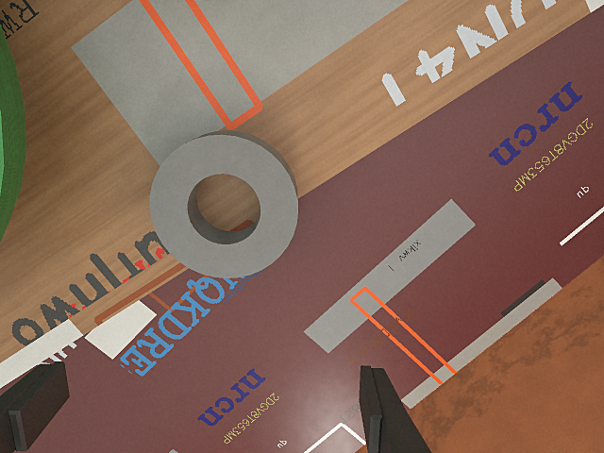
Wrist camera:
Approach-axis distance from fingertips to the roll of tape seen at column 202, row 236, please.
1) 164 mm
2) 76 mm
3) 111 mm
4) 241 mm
3
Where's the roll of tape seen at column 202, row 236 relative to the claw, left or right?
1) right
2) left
2
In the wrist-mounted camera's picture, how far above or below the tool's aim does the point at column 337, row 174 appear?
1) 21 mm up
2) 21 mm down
1
